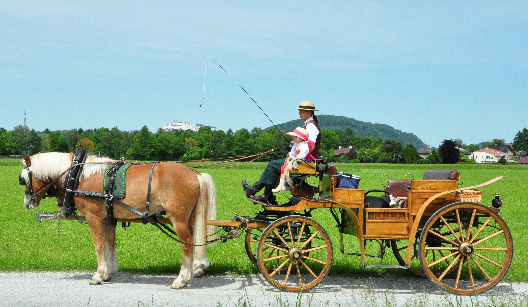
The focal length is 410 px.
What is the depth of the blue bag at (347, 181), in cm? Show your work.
Edges: (338, 177), (361, 179)
Physical span ≈ 34.0 cm
Apparent span = sqrt((361 - 338)^2 + (179 - 177)^2) = 23 px
Distance from the camera = focal length * physical span / apparent span = 410 * 34.0 / 23 = 606.1 cm
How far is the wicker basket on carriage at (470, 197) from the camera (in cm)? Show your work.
Edges: (456, 194), (481, 196)
Physical span ≈ 36.9 cm
Apparent span = sqrt((481 - 456)^2 + (196 - 194)^2) = 25 px
Distance from the camera = focal length * physical span / apparent span = 410 * 36.9 / 25 = 605.2 cm
